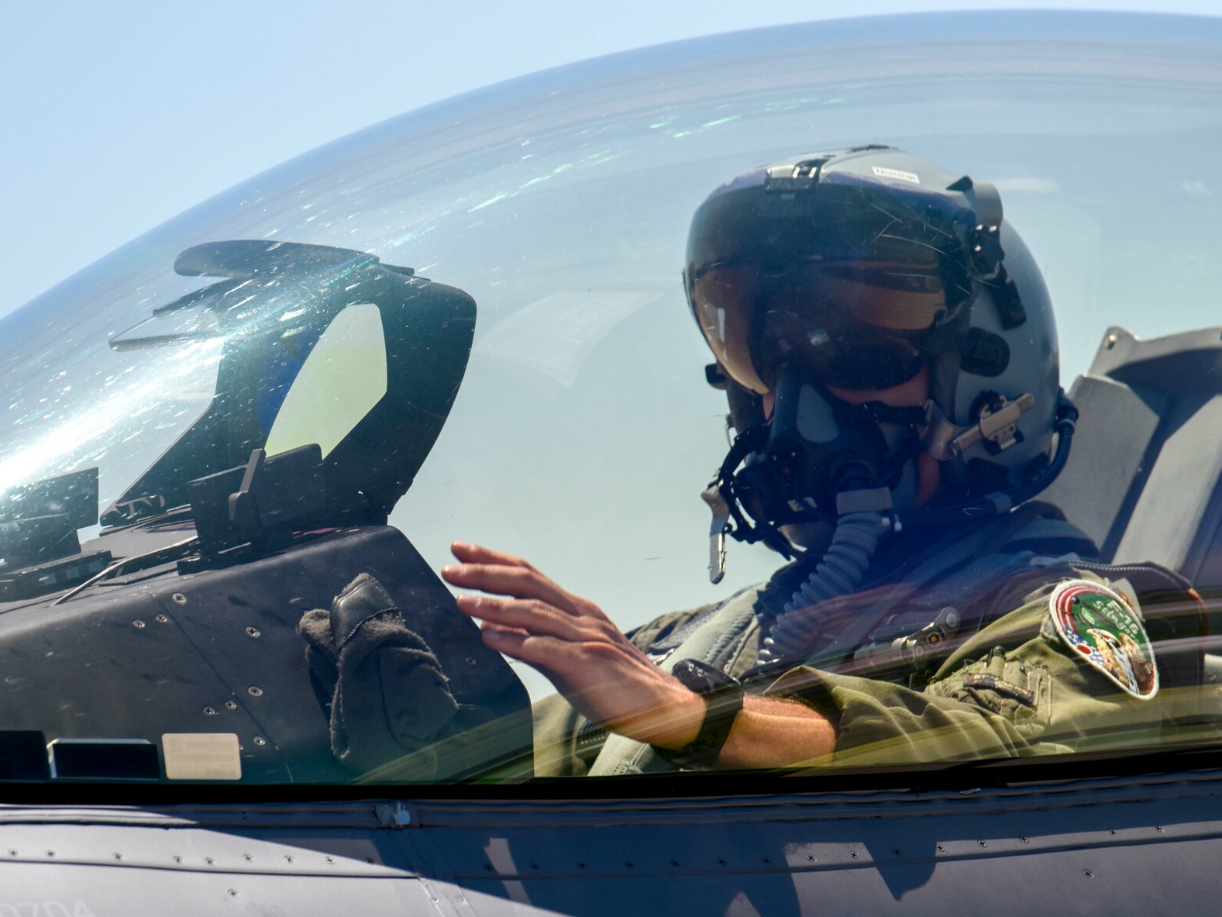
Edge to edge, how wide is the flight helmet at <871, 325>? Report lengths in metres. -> Somewhere near 0.278 m.
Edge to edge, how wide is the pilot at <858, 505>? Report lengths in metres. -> Somewhere near 0.494 m.
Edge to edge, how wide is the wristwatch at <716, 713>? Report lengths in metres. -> Somewhere near 0.051 m.
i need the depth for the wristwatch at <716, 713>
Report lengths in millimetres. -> 955 mm from the camera.
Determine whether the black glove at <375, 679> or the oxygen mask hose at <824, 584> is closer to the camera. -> The nearer one is the black glove.
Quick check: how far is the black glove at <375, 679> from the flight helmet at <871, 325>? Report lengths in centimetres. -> It's about 53.0 cm.
